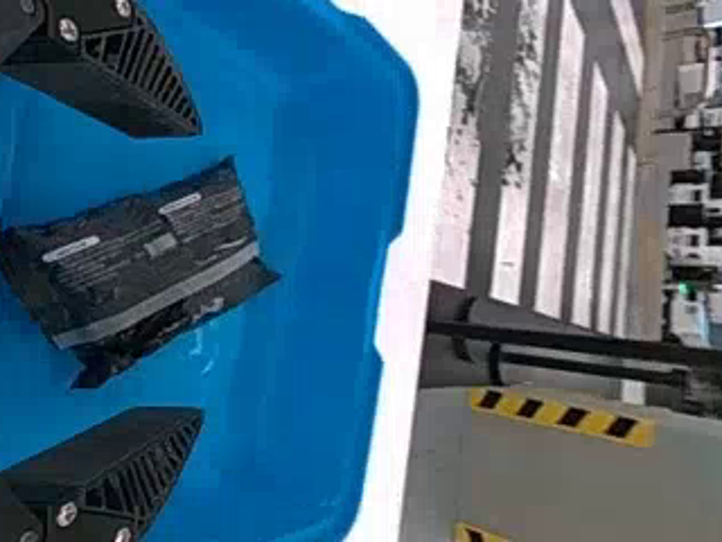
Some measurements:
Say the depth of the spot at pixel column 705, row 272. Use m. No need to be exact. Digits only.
8.8
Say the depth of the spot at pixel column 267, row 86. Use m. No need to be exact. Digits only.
0.3
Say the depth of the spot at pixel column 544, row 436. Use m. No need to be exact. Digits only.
2.1
